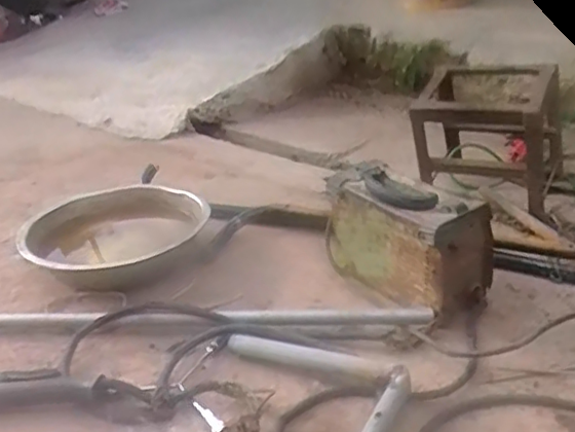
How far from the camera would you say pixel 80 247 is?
1419mm

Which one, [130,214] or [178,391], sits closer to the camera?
[178,391]

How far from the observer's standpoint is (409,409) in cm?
90.1

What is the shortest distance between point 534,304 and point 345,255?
0.355m

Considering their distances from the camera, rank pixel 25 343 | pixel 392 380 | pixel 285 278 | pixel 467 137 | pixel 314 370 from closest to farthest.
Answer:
pixel 392 380, pixel 314 370, pixel 25 343, pixel 285 278, pixel 467 137

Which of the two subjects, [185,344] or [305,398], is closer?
[305,398]

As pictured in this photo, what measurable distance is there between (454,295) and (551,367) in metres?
0.191

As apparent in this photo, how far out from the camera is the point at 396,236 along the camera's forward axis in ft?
3.541

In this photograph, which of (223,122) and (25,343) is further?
(223,122)

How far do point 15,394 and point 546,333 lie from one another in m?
0.852

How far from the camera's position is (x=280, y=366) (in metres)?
1.003

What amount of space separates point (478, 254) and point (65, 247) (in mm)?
884

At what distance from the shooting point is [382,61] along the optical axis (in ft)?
7.958

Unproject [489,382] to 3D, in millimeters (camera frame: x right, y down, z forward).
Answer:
(300, 247, 941)

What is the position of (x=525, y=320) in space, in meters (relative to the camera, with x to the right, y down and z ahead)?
(0.408, 0.179, 1.087)

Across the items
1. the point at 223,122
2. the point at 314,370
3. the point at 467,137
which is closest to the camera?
the point at 314,370

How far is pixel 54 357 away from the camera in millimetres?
1100

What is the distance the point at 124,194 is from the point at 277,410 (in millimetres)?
762

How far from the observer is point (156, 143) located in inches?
80.46

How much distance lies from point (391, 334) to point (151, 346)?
0.411m

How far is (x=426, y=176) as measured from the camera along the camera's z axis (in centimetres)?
151.1

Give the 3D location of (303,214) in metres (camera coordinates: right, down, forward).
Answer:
(0.036, -0.003, 1.435)

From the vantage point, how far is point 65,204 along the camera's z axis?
145.6cm
